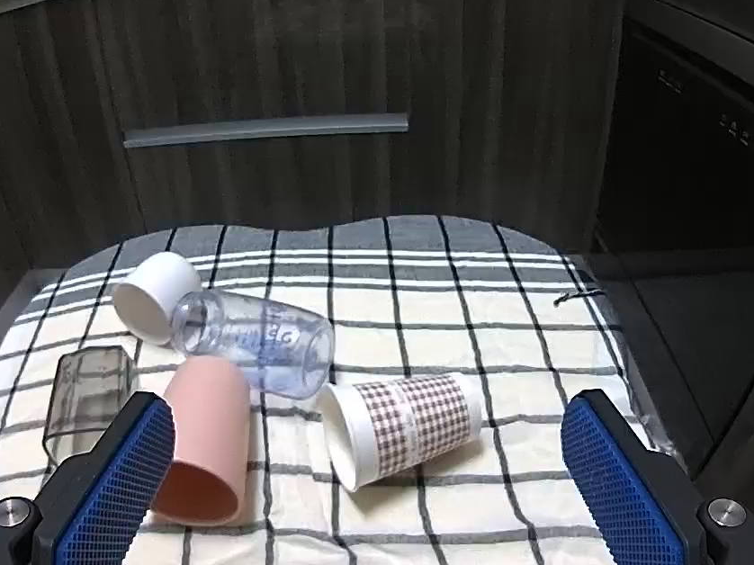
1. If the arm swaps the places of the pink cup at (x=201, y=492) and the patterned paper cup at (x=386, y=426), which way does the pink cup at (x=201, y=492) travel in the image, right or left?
right
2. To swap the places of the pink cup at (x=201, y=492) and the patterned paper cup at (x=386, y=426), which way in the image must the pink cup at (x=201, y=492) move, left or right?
right
